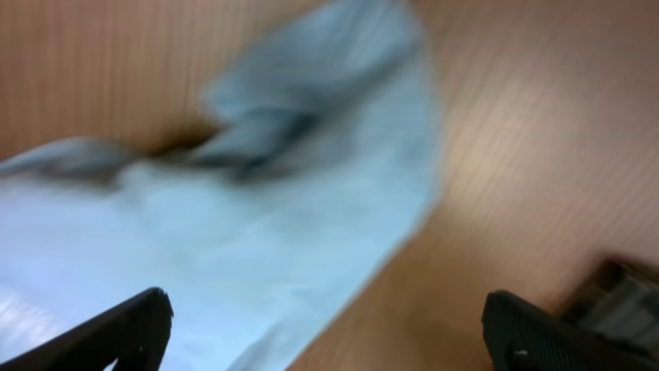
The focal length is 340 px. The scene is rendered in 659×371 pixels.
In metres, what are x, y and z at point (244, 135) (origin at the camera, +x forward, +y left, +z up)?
(0.182, 0.045, 0.026)

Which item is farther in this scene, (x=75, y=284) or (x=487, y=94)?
(x=75, y=284)

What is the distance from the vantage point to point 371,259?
22.5 cm

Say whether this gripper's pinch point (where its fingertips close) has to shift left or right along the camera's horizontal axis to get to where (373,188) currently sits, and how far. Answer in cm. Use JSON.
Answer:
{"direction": "right", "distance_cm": 2.8}

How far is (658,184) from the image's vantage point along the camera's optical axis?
19.0cm

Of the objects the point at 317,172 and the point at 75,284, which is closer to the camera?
the point at 317,172

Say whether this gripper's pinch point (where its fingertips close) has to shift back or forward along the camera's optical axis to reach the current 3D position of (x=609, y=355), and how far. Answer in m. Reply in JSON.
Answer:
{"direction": "back", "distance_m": 0.036}

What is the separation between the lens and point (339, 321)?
0.260 metres

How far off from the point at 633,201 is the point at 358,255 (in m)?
0.167

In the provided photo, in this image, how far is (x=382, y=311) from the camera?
253mm

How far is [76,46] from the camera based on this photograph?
0.161 m

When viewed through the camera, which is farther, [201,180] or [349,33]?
[201,180]

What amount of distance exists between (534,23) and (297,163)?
0.133 meters

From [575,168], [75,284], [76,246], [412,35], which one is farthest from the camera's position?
[75,284]

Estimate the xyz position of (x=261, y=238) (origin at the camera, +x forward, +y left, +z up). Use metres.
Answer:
(0.219, 0.043, -0.036)

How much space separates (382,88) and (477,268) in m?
0.143

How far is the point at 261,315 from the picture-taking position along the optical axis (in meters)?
0.259

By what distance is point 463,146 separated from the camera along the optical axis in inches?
7.16

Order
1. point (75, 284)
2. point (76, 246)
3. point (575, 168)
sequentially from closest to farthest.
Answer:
1. point (575, 168)
2. point (76, 246)
3. point (75, 284)

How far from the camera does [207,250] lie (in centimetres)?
22.6

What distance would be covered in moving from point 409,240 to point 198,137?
0.143 metres

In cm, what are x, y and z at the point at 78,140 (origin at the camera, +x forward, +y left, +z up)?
(18.7, 14.0, 2.5)

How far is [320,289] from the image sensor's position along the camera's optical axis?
24.1 cm

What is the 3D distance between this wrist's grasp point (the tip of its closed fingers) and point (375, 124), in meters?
0.109

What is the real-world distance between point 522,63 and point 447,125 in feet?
0.144

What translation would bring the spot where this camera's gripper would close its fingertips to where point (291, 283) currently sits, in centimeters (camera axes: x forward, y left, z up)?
(14.5, 2.5, -3.7)

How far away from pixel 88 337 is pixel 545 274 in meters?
0.259
